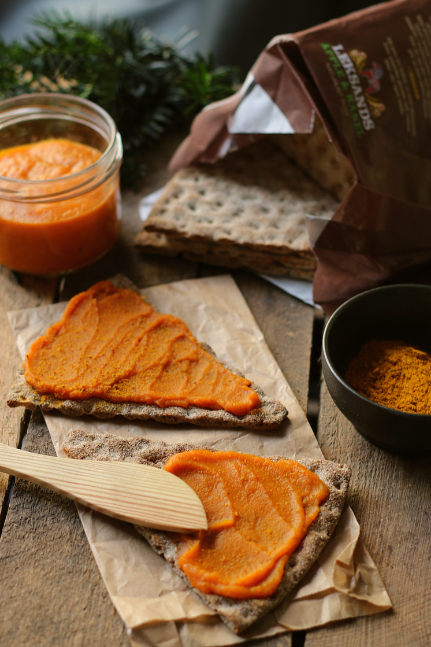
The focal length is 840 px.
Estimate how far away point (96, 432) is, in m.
0.446
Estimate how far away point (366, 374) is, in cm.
44.9
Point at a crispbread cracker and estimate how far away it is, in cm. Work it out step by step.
Pixel: (168, 549)
Edges: (65, 442), (314, 561)
Size in the image = √((314 - 65)² + (561 - 442)²) = 276 px
True size ≈ 13.3 cm
Depth = focal length × true size / size in the image = 840 × 13.3 / 276 = 40.5 cm
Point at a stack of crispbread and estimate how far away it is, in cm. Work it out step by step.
Pixel: (241, 214)
Edges: (148, 218), (336, 206)
Size in the image = √((336 - 148)² + (218 - 206)²) = 188 px
True size ≈ 12.2 cm
Depth = focal length × true size / size in the image = 840 × 12.2 / 188 = 54.5 cm
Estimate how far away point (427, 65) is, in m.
0.516
